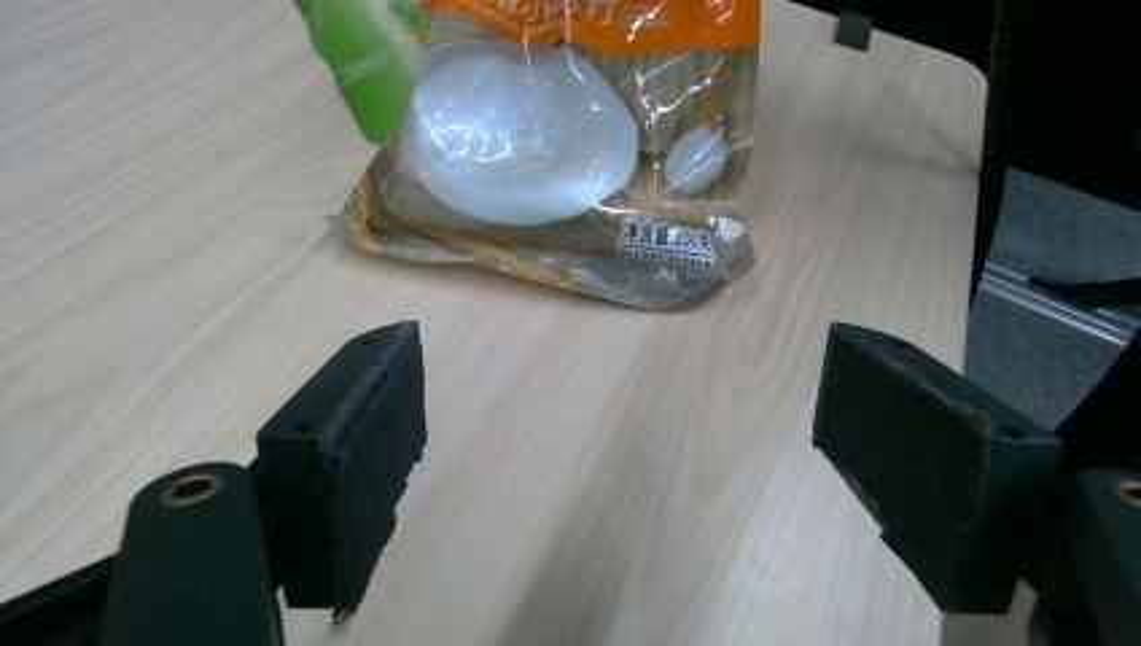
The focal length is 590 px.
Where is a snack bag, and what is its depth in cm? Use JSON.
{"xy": [555, 173], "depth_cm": 19.9}
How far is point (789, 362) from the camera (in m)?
0.202
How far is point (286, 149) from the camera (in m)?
0.240
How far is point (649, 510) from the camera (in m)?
0.165
